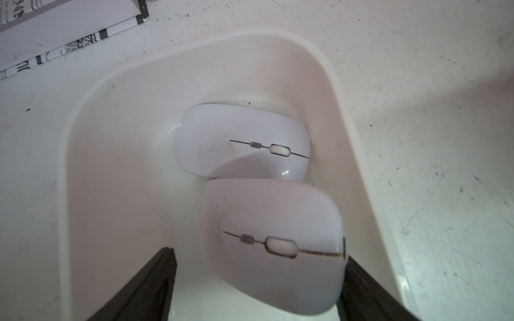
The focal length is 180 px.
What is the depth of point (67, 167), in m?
0.10
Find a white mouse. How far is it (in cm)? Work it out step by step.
Position in the image: (234, 142)
Endpoints: (176, 140), (310, 143)
Apparent size = √((310 − 176)² + (143 − 140)²) = 134 px
Physical size ≈ 10.8 cm
Distance from the camera = focal length × physical size ÷ apparent size = 180 × 10.8 ÷ 134 = 14.5 cm
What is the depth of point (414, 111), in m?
0.15
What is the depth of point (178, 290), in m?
0.15
